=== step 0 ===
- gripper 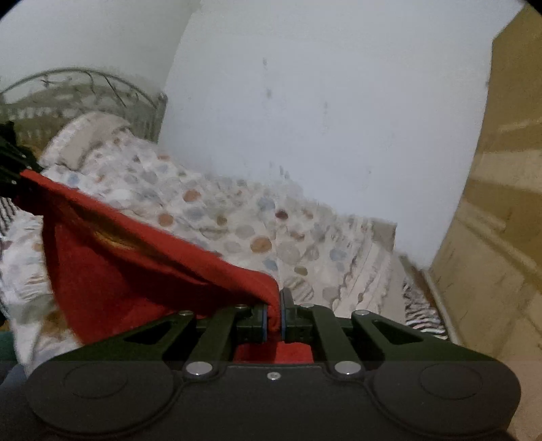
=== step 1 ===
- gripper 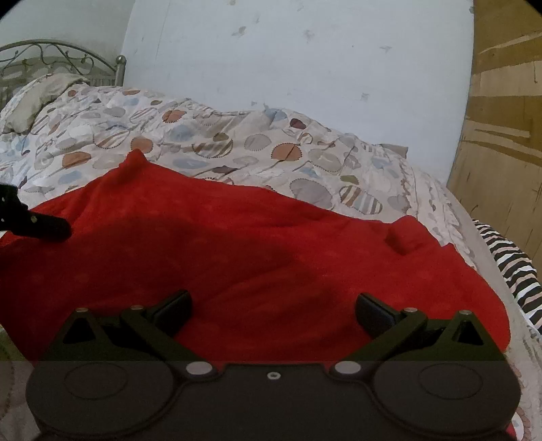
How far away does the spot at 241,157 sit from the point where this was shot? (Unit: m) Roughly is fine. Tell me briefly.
Estimated at 0.5 m.
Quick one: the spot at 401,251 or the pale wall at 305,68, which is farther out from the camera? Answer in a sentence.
The pale wall at 305,68 is farther.
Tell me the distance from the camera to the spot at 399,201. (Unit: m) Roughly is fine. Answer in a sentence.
I'd say 0.4 m.
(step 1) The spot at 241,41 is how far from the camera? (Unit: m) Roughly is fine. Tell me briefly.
About 1.2 m.
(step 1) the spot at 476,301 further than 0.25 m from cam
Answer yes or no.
no
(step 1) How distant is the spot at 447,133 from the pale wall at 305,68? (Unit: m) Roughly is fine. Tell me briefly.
Around 0.9 m, point to point.
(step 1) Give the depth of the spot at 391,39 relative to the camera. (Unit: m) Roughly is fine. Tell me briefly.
1.0 m.
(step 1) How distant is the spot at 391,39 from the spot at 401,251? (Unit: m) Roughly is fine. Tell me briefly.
About 1.4 m, straight-line.
